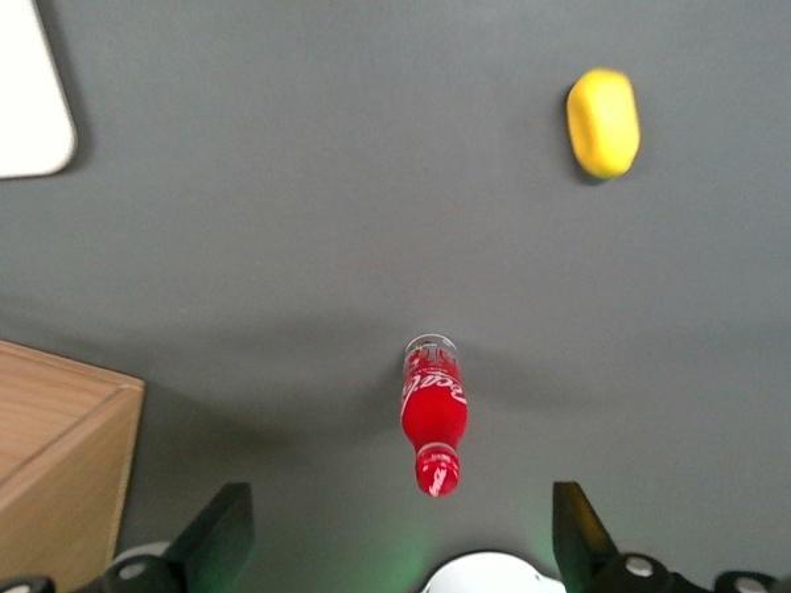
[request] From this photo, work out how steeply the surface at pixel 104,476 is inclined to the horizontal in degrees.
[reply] 86°.
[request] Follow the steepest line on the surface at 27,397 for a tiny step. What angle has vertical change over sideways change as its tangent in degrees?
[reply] 86°.
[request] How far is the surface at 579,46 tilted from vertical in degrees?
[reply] 90°.
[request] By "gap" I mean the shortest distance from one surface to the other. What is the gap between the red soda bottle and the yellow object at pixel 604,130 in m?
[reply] 0.186 m.
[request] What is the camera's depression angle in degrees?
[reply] 74°.
